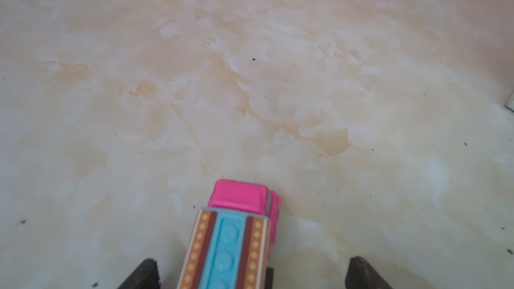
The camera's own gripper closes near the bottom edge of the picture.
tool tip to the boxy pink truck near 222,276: 0.02 m
